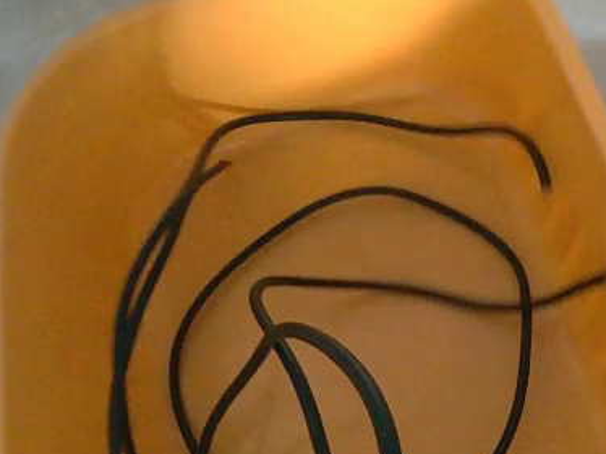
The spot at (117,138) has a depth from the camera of twenty-two centimetres.
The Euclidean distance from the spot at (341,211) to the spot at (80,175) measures nine centimetres.
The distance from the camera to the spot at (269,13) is twenty-one centimetres.
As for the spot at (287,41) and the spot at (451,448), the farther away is the spot at (287,41).
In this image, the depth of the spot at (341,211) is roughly twenty-three centimetres.
